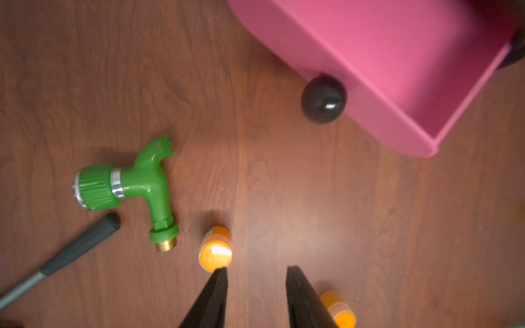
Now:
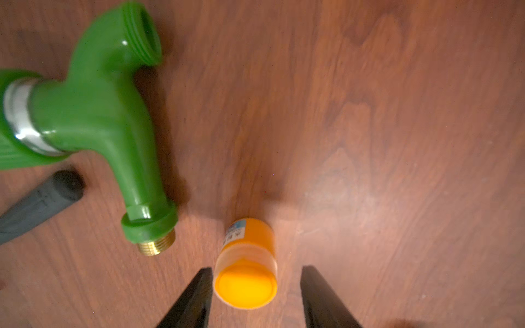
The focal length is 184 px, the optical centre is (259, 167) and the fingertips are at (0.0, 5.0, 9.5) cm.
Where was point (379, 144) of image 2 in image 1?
[274, 177]
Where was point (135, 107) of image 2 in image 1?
[162, 174]
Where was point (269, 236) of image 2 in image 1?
[228, 231]
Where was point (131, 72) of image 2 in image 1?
[161, 160]
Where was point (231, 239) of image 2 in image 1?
[206, 236]
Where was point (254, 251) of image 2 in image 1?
[219, 237]
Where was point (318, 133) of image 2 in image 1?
[246, 175]
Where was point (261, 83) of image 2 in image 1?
[217, 157]
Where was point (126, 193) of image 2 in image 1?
[154, 215]
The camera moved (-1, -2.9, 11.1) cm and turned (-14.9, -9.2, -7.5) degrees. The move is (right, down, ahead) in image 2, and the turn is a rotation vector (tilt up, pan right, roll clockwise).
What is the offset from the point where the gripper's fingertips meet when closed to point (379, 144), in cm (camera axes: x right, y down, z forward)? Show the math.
Same point in image 1: (274, 177)
Lens distortion: small
Corrected for the turn = (274, 177) rotated by (14.9, 9.2, 7.5) degrees = (307, 132)
Parallax in x = 307 - 379 = -72 px
Pixels from centre = 307 - 259 = 48 px
Depth = (focal length × move right - pixels from centre × move ahead) / parallax = (184 × (-1) - 48 × 11.1) / (-72) = (-184 - 532.8) / (-72) = -716.8 / (-72) = 10.0 cm
Right of the camera = (x - centre x) × depth / focal length = (379 - 259) × 10.0 / 184 = 6.5 cm
Down from the camera = (y - centre y) × depth / focal length = (144 - 167) × 10.0 / 184 = -1.2 cm
From the fingertips = (right, down, depth) - fingertips = (6.5, -1.2, 10.0) - (0.0, 5.0, 9.5) = (6.5, -6.2, 0.5) cm
Would the fingertips close on that exact spot? no
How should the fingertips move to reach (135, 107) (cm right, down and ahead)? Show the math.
Same point in image 1: (162, 174)
Lens distortion: small
Corrected for the turn = (162, 174) rotated by (14.9, 9.2, 7.5) degrees = (198, 116)
Parallax in x = 198 - 135 = 63 px
Pixels from centre = 198 - 259 = -61 px
Depth = (focal length × move right - pixels from centre × move ahead) / parallax = (184 × (-1) - (-61) × 11.1) / 63 = (-184 - (-677.1)) / 63 = 493.1 / 63 = 7.8 cm
Right of the camera ≈ -5.3 cm
Down from the camera ≈ -2.4 cm
From the fingertips = (right, down, depth) - fingertips = (-5.3, -2.4, 7.8) - (0.0, 5.0, 9.5) = (-5.3, -7.4, -1.7) cm
Would the fingertips close on that exact spot? no
